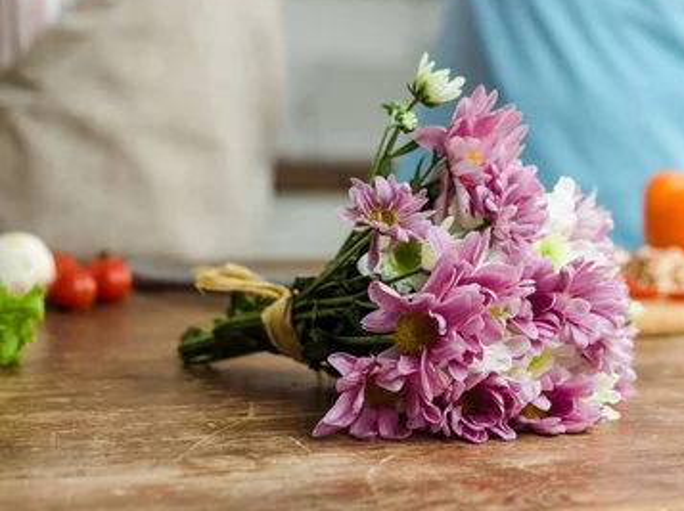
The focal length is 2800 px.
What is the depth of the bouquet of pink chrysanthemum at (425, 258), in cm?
154.2
